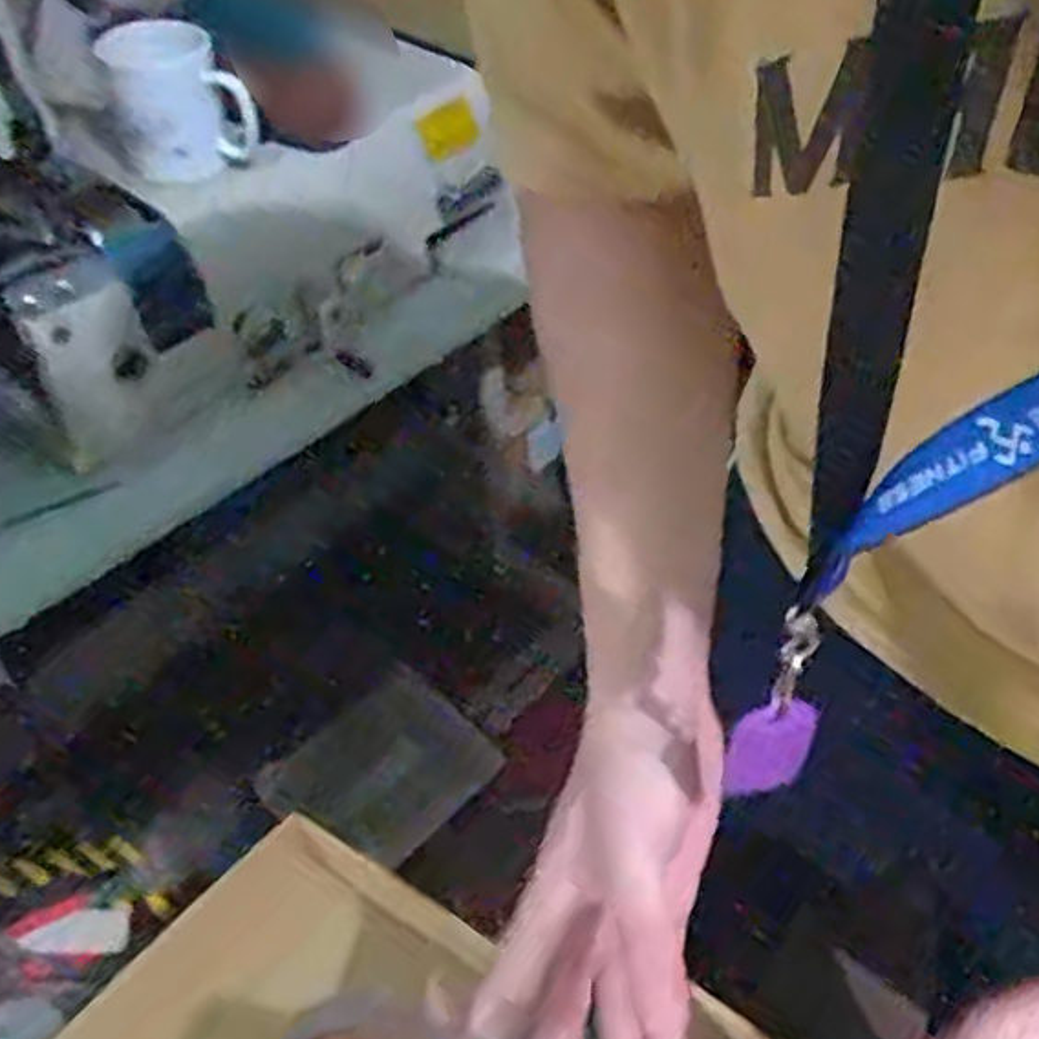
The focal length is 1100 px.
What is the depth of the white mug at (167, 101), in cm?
80.6
